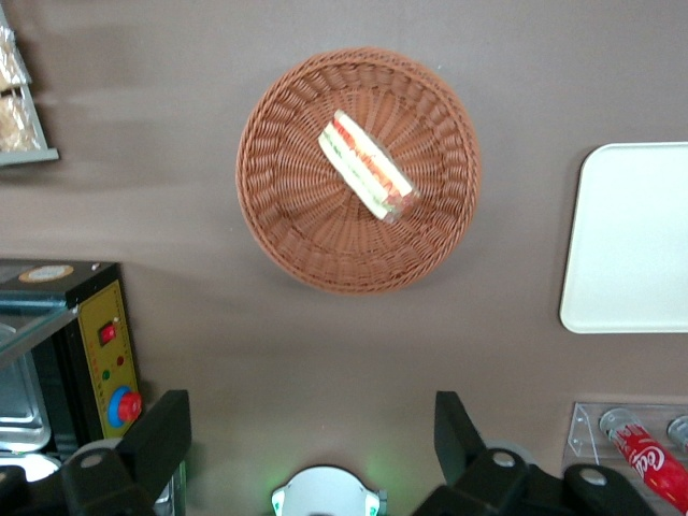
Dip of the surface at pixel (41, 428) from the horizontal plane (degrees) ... 9
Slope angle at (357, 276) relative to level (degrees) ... 48
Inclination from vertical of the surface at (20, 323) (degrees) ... 2
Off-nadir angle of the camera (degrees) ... 18
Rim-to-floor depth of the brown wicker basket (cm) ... 4.6
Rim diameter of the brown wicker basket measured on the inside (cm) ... 27.4
